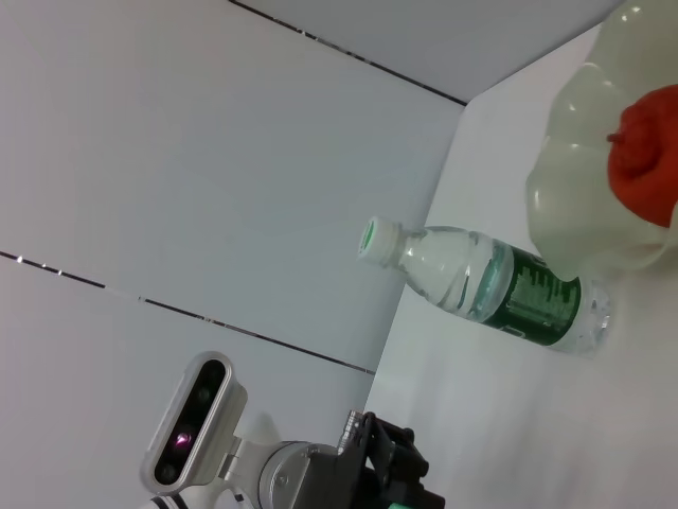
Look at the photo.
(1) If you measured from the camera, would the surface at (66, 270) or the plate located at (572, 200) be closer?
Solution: the plate located at (572, 200)
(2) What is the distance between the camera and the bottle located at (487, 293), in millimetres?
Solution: ~425 millimetres
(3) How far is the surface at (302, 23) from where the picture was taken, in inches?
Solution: ~32.5 inches
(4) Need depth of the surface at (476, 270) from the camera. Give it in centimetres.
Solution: ~42.5 centimetres
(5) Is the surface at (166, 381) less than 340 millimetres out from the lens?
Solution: no
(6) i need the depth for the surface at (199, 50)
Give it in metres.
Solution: ~0.819 metres
